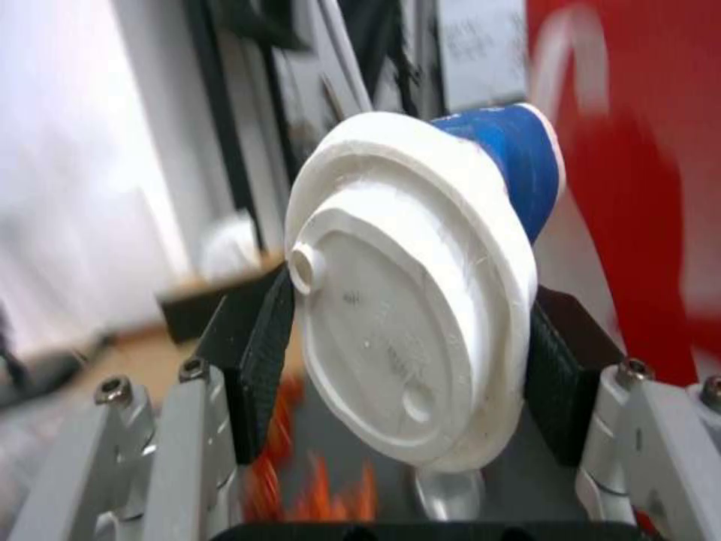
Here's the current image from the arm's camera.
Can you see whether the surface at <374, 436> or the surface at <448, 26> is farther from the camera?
The farther one is the surface at <448, 26>.
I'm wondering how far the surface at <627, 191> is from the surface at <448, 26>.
Around 2237 millimeters, point to point.
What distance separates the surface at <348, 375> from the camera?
The surface at <348, 375> sits about 120 millimeters away.
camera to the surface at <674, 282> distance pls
I'd estimate 190 millimeters.
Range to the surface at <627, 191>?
About 209 millimeters from the camera.
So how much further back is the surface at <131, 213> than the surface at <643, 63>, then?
Looks like 512 millimeters.
